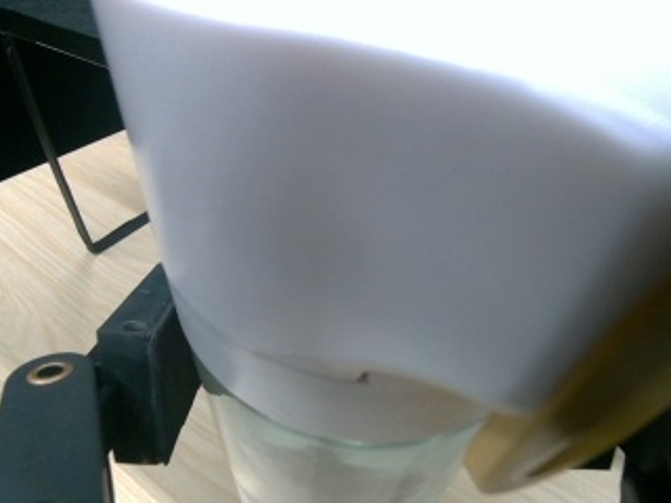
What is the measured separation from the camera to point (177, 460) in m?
0.292

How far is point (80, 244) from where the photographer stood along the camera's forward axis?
42.8 cm

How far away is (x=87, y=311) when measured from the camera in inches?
14.40

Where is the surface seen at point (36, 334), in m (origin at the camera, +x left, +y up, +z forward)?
(0.236, -0.066, 0.343)

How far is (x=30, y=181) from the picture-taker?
50.2cm

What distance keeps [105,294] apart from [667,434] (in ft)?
1.310

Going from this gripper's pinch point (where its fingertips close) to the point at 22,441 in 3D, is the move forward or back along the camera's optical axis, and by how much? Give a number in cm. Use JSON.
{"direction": "back", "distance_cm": 5.9}

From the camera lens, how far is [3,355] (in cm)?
32.7

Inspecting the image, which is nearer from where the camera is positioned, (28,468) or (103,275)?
(28,468)

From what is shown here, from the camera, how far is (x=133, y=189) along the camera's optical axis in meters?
0.505

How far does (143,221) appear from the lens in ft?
1.521

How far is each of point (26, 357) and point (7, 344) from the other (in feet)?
0.075

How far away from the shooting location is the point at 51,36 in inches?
10.24

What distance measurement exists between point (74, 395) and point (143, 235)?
41.9 centimetres

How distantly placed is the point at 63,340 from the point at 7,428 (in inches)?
13.26

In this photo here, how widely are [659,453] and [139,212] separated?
0.489 m

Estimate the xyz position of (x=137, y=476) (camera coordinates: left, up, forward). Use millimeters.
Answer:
(126, -143, 281)

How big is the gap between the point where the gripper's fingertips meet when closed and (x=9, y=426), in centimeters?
7.4

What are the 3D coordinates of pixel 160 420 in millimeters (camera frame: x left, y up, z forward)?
(28, -27, 72)

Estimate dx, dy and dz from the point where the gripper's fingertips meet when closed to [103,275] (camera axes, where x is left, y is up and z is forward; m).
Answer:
(0.211, -0.015, 0.285)

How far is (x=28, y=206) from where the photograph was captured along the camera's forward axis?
0.466 m

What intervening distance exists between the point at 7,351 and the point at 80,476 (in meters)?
0.359
